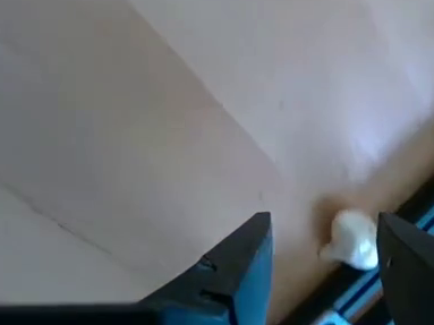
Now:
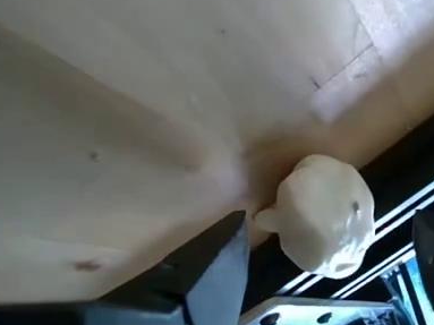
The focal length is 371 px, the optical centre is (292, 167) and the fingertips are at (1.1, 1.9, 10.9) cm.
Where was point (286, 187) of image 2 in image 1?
[335, 227]
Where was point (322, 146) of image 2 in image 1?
[352, 204]
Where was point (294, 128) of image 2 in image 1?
[338, 191]
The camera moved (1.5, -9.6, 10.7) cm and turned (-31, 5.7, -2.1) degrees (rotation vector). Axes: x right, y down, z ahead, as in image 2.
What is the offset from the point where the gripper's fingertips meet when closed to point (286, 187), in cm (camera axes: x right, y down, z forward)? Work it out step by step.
Same point in image 1: (335, 227)
Lens distortion: small
Without the rotation = (335, 227) rotated by (31, -5.7, 2.1) degrees = (300, 20)
Disparity in y = 20 - 187 = -167 px
Pixels from centre = 20 - 167 = -147 px
Depth = (focal length * move down - pixels from centre * move ahead) / disparity = (371 * (-9.6) - (-147) * 10.7) / (-167) = (-3561.6 - (-1572.9)) / (-167) = -1988.7 / (-167) = 11.9 cm
Right of the camera = (x - centre x) * depth / focal length = (286 - 292) * 11.9 / 371 = -0.2 cm
Down from the camera = (y - centre y) * depth / focal length = (187 - 167) * 11.9 / 371 = 0.6 cm
From the fingertips = (right, down, depth) - fingertips = (-0.2, 0.6, 11.9) - (1.1, 1.9, 10.9) = (-1.3, -1.3, 1.0) cm
Between the fingers? maybe
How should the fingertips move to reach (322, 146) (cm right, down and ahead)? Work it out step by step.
Same point in image 1: (352, 204)
Lens distortion: small
Without the rotation = (352, 204) rotated by (31, -5.7, 2.1) degrees = (320, -6)
Disparity in y = -6 - 146 = -152 px
Pixels from centre = -6 - 167 = -173 px
Depth = (focal length * move down - pixels from centre * move ahead) / disparity = (371 * (-9.6) - (-173) * 10.7) / (-152) = (-3561.6 - (-1851.1)) / (-152) = -1710.5 / (-152) = 11.3 cm
Right of the camera = (x - centre x) * depth / focal length = (322 - 292) * 11.3 / 371 = 0.9 cm
Down from the camera = (y - centre y) * depth / focal length = (146 - 167) * 11.3 / 371 = -0.6 cm
From the fingertips = (right, down, depth) - fingertips = (0.9, -0.6, 11.3) - (1.1, 1.9, 10.9) = (-0.2, -2.5, 0.4) cm
Between the fingers? no
